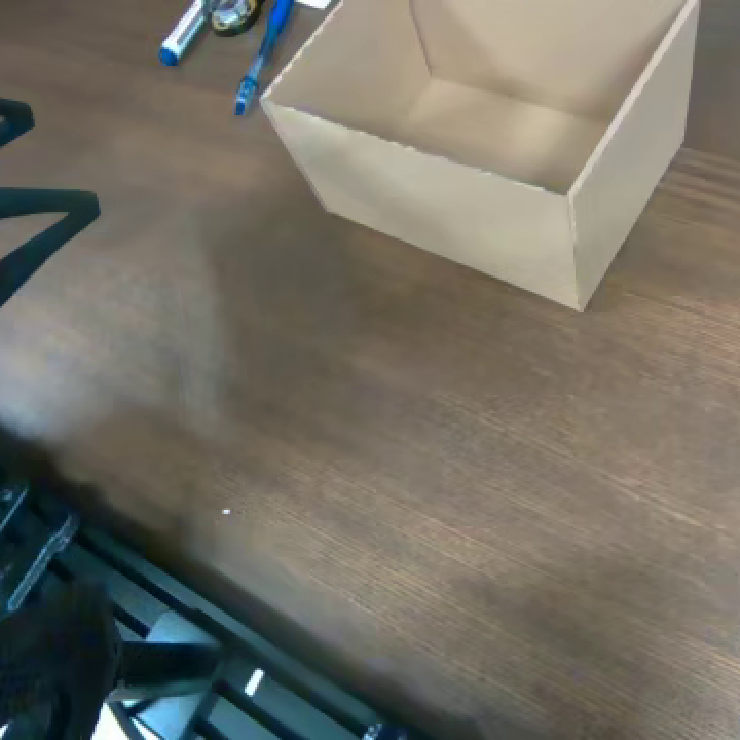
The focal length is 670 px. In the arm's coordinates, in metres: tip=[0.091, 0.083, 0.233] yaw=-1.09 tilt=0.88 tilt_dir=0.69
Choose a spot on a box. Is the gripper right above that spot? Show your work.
Box: at (475, 116)
Going straight down, the gripper lands at: (566, 649)
Offset right in the picture ≈ -0.038 m
Offset up in the picture ≈ 0.341 m
Picture right, in the arm's axes = (cos(yaw), sin(yaw)) = (cos(-1.09), sin(-1.09)) = (0.462, -0.887)
Picture up, in the arm's axes = (-sin(yaw), cos(yaw)) = (0.887, 0.462)
Move = offset right * picture right + offset up * picture up = -0.038 * (0.462, -0.887) + 0.341 * (0.887, 0.462) = (0.285, 0.191) m
Goal = tip + move = (0.091, 0.083) + (0.285, 0.191) = (0.376, 0.274) m
Length of the move = sqrt(0.285^2 + 0.191^2) = 0.343 m
Lined up (within 0.02 m)? 0.343 >= 0.02, so no
